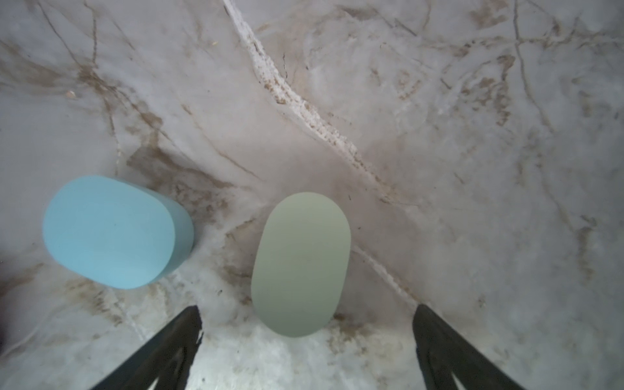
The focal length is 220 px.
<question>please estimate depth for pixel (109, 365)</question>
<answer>About 0.112 m from the camera.</answer>
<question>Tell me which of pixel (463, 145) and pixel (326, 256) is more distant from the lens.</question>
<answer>Pixel (463, 145) is more distant.</answer>
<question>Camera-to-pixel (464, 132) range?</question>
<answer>Somewhere near 0.130 m.</answer>
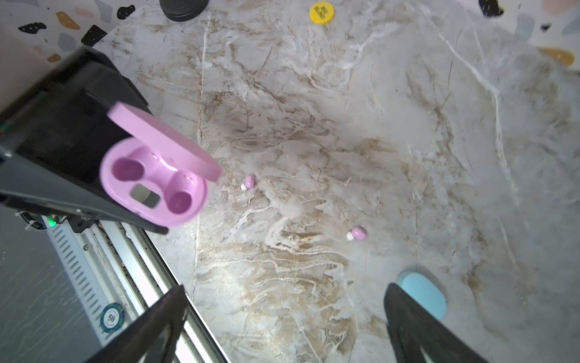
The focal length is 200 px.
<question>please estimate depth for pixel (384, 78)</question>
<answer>About 0.375 m from the camera.</answer>
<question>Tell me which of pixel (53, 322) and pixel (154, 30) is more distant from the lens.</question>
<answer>Pixel (154, 30) is more distant.</answer>
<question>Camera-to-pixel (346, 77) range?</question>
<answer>Somewhere near 0.383 m.</answer>
